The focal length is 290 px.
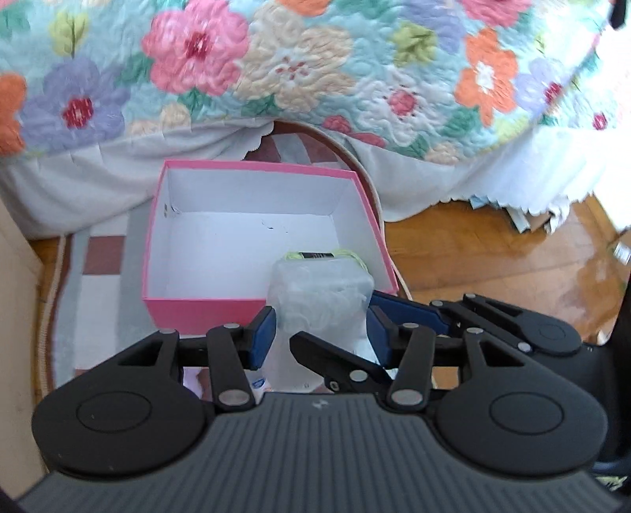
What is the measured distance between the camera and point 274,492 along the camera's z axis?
0.116ft

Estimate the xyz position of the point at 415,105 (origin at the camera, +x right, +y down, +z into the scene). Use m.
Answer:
(0.139, -0.202, 0.378)

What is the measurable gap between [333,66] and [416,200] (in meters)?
0.31

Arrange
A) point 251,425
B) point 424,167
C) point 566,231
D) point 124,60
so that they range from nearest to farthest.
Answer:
1. point 251,425
2. point 124,60
3. point 424,167
4. point 566,231

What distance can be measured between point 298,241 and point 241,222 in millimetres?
98

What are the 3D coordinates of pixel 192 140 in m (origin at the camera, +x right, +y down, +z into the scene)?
(-0.204, -0.167, 0.424)

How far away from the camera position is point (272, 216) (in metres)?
0.49

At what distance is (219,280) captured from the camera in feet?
1.32

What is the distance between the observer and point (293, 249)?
0.47 m

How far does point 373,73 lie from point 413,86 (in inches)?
2.36

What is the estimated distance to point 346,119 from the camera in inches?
16.39

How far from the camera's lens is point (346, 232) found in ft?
1.56

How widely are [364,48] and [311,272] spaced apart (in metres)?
0.31

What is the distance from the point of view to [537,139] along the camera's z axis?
50.5cm

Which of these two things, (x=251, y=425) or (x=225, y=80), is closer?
(x=251, y=425)

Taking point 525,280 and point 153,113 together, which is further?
point 525,280

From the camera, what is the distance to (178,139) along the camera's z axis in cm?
40.5

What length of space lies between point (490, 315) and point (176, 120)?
0.46m

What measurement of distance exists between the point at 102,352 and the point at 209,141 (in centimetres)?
36.2

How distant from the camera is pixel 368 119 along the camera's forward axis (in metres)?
0.41

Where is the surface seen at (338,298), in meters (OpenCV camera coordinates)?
(0.010, 0.029, 0.156)

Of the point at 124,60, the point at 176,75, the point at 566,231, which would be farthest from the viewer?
the point at 566,231

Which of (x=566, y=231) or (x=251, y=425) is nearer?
(x=251, y=425)
